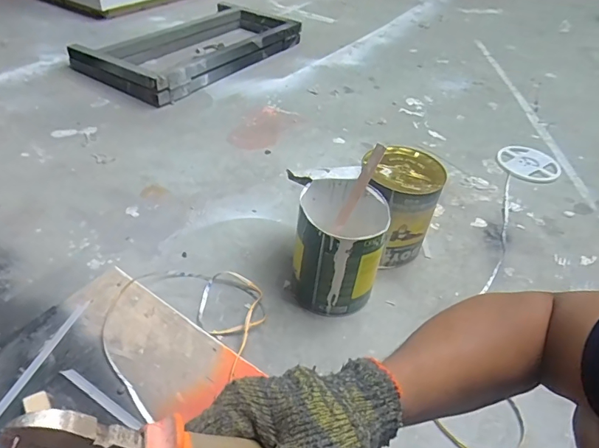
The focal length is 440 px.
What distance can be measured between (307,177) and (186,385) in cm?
40.6

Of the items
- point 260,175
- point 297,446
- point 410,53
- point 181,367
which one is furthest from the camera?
point 410,53

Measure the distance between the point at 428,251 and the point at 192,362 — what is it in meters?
0.578

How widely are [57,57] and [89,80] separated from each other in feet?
0.689

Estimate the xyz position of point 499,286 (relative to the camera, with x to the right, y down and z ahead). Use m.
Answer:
(0.433, 0.135, 0.954)

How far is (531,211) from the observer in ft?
3.884

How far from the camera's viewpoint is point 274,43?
1.768 m

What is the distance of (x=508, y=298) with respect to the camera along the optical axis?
0.386 meters

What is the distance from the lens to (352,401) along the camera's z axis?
0.856 ft

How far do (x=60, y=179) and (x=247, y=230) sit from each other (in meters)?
0.496

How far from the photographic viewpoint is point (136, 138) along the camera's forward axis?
4.085ft

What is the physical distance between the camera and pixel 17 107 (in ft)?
4.409

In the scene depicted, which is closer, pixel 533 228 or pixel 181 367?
pixel 181 367

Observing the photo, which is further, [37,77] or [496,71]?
[496,71]

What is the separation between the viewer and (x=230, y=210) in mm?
1060

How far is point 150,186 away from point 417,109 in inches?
39.76

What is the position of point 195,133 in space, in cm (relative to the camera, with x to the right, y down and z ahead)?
(-30.2, -26.3, 128.7)

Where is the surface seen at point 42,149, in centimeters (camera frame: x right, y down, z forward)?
(-69.3, -20.2, 119.1)

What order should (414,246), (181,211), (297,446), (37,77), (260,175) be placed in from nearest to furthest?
(297,446), (414,246), (181,211), (260,175), (37,77)

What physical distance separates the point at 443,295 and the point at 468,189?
44.2 cm

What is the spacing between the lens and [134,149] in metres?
1.212

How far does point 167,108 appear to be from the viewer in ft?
4.588

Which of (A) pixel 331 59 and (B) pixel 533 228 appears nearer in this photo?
(B) pixel 533 228
